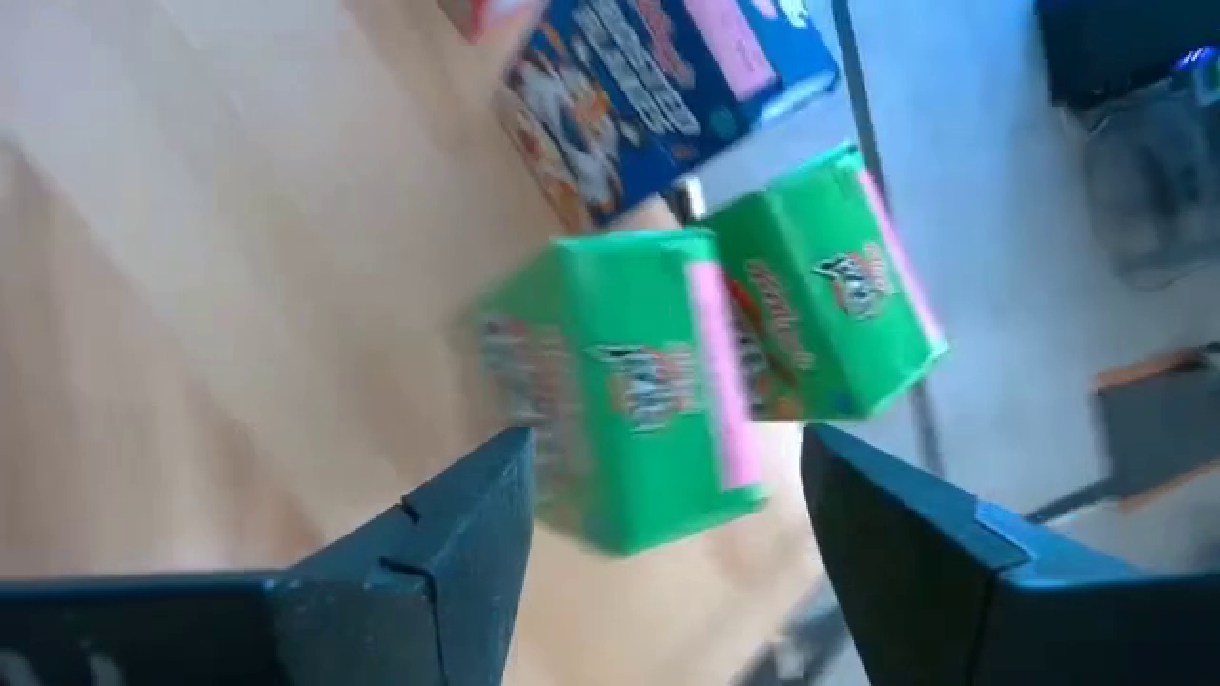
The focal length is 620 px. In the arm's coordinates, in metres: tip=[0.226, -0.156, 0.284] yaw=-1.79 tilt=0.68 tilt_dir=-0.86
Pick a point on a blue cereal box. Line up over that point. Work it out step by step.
Blue cereal box: at (645, 79)
Spot straight below the gripper: (619, 448)
Offset right in the picture ≈ 0.021 m
Offset up in the picture ≈ 0.106 m
Picture right, in the arm's axes = (cos(yaw), sin(yaw)) = (cos(-1.79), sin(-1.79)) = (-0.217, -0.976)
Picture up, in the arm's axes = (-sin(yaw), cos(yaw)) = (0.976, -0.217)
Move = offset right × picture right + offset up × picture up = 0.021 × (-0.217, -0.976) + 0.106 × (0.976, -0.217) = (0.099, -0.043) m
New position = tip + move = (0.226, -0.156) + (0.099, -0.043) = (0.325, -0.199) m
Length of the move = √(0.099² + (-0.043)²) = 0.108 m
Lined up to begin with (within 0.02 m)? 0.108 ≥ 0.02, so no
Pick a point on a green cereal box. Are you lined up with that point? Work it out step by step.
Green cereal box: at (607, 321)
Spot straight below the gripper: (619, 448)
Offset right in the picture ≈ -0.003 m
Offset up in the picture ≈ 0.027 m
Picture right, in the arm's axes = (cos(yaw), sin(yaw)) = (cos(-1.79), sin(-1.79)) = (-0.217, -0.976)
Picture up, in the arm's axes = (-sin(yaw), cos(yaw)) = (0.976, -0.217)
Move = offset right × picture right + offset up × picture up = -0.003 × (-0.217, -0.976) + 0.027 × (0.976, -0.217) = (0.027, -0.003) m
New position = tip + move = (0.226, -0.156) + (0.027, -0.003) = (0.253, -0.159) m
Length of the move = √(0.027² + (-0.003)²) = 0.027 m
Lined up (within 0.02 m)? 0.027 ≥ 0.02, so no
